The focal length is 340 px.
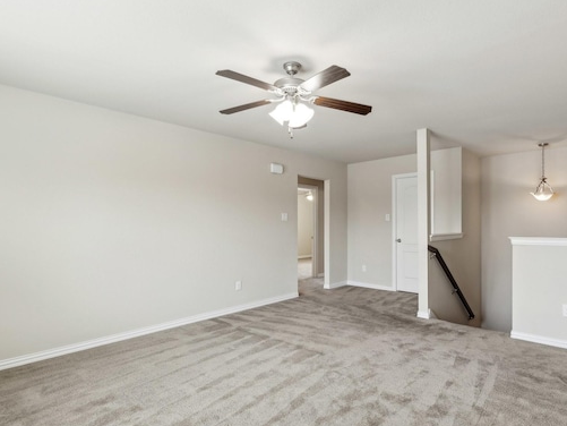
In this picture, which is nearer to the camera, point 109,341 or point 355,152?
point 109,341

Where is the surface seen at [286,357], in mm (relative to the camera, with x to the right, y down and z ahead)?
(38, 1281, 3012)

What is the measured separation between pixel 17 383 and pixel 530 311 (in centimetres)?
455

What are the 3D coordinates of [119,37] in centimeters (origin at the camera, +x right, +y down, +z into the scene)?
(-103, -110, 226)

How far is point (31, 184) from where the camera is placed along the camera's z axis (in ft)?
10.4

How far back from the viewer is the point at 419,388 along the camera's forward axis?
2373 millimetres

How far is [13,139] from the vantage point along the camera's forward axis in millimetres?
3081

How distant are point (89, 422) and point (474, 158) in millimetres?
5936

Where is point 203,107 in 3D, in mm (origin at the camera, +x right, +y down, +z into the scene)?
(-787, -1048, 3487)

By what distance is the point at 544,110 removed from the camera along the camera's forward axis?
11.1 ft

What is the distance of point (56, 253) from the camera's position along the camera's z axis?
3263 mm

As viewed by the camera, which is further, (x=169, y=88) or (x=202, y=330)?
(x=202, y=330)

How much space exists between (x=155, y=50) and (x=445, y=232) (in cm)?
464

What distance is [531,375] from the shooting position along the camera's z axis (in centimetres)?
251

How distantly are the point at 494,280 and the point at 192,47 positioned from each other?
229 inches

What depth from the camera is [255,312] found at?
15.0ft

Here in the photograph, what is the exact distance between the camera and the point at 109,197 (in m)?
3.60

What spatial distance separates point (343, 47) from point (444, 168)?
3.69m

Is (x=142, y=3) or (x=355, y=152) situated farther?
(x=355, y=152)

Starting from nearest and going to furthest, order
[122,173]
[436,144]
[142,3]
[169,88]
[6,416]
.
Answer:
[142,3] → [6,416] → [169,88] → [122,173] → [436,144]

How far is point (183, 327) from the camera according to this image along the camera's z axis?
3978mm

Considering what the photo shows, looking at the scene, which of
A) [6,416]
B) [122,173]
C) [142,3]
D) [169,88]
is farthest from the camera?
[122,173]

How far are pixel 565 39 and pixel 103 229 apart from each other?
4.08 meters
